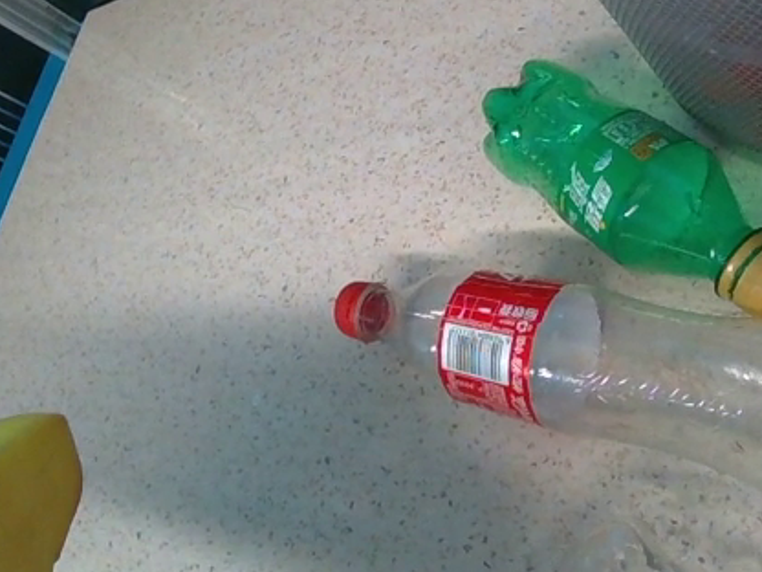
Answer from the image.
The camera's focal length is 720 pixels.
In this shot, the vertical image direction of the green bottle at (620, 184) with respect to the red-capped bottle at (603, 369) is up.
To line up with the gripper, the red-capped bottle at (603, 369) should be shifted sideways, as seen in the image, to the left.
